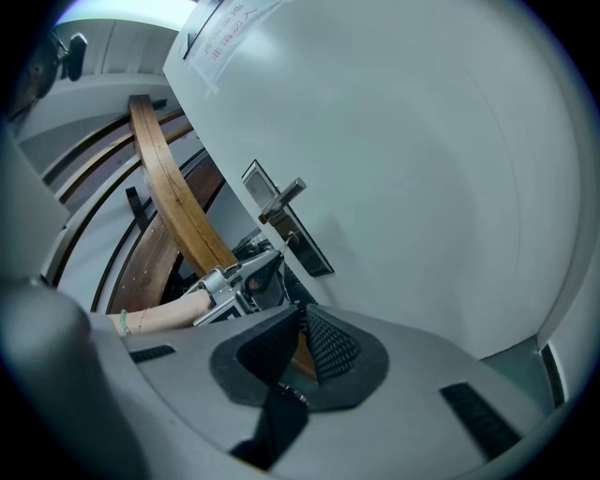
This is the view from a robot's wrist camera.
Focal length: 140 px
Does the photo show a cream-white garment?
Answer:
no
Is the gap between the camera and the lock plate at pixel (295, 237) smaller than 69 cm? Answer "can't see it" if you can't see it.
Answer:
yes
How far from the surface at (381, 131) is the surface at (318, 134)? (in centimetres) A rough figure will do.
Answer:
approx. 11 cm
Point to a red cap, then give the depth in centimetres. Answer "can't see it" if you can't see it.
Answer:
can't see it
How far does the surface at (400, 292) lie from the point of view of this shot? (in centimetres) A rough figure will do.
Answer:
approx. 30 cm
